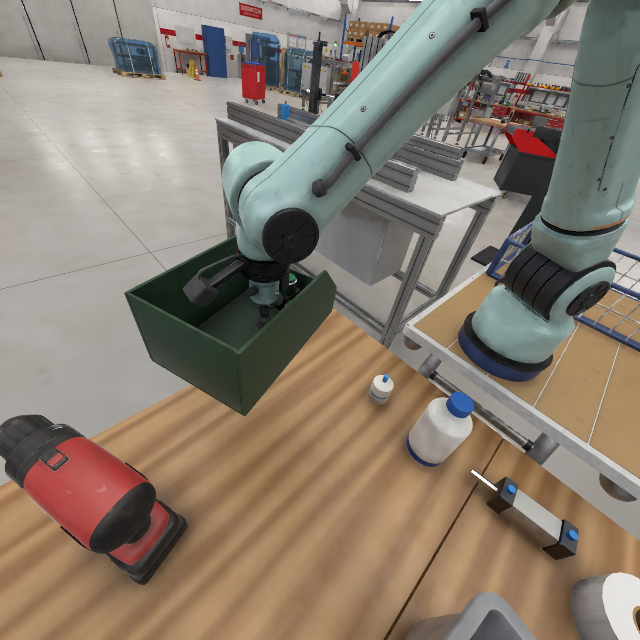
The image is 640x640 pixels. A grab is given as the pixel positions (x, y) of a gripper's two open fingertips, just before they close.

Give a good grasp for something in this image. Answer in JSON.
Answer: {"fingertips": [[430, 397], [474, 433]]}

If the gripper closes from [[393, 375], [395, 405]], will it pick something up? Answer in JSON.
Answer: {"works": false, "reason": "slips"}

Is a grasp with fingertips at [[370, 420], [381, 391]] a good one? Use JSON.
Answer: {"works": false, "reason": "finger_hits_object"}

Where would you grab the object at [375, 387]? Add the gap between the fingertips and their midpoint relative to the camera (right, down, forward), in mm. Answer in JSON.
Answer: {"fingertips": [[366, 379], [397, 396]], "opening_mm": 70, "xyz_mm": [126, 139, 596]}

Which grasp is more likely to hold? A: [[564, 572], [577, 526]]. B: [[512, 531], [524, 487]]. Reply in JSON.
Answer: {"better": "B", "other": "off_balance"}

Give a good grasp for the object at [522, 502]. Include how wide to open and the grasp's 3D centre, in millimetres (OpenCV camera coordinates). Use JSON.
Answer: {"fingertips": [[517, 535], [523, 489]], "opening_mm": 83, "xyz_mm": [332, 317, 480]}

